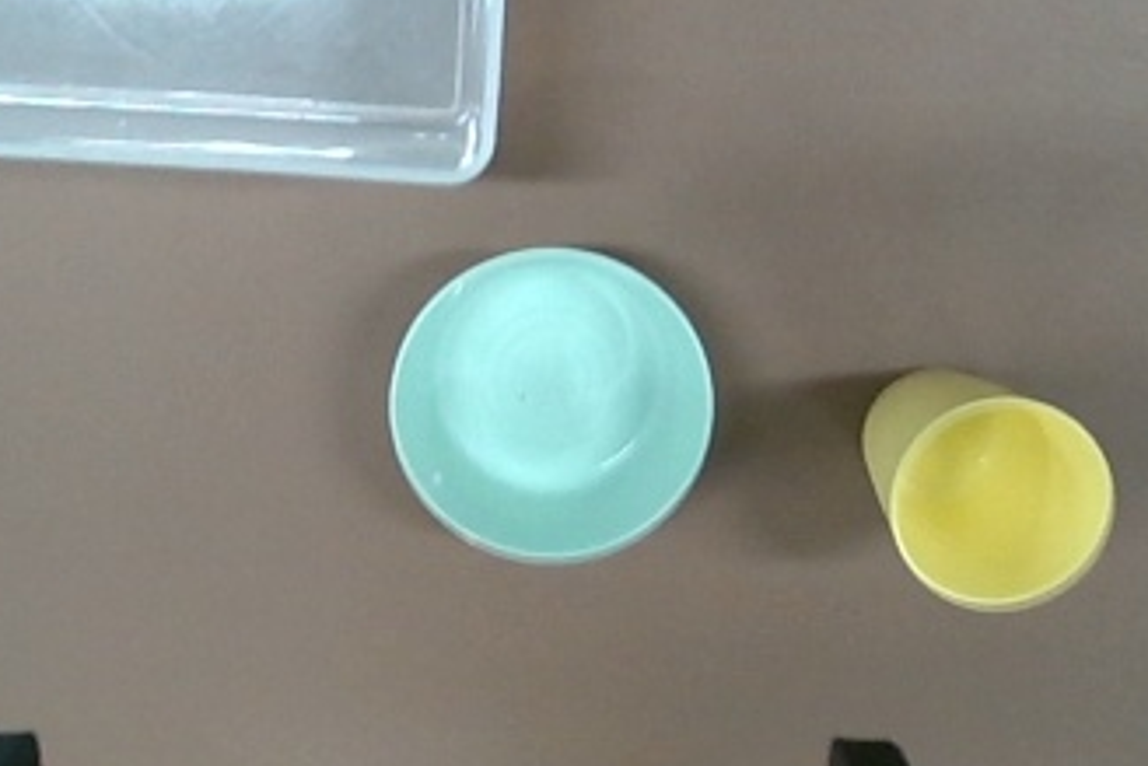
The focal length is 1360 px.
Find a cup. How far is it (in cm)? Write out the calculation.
Position in the image: (992, 484)
Edges: (865, 449), (1105, 545)
Apparent span = √((1105 − 865)² + (545 − 449)²) = 258 px
Real span ≈ 8.8 cm
Distance = focal length × real span ÷ apparent span = 1360 × 8.8 ÷ 258 = 46.4 cm
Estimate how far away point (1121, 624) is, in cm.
56.3
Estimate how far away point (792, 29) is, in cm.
51.7
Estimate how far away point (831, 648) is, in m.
0.566
